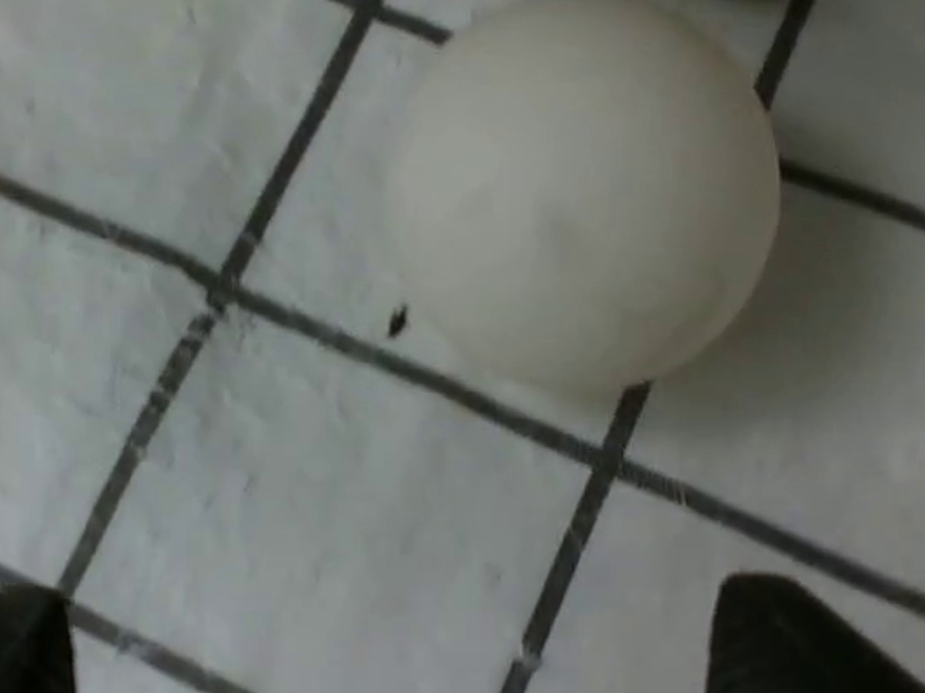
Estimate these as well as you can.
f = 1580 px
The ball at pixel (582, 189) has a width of 0.038 m.
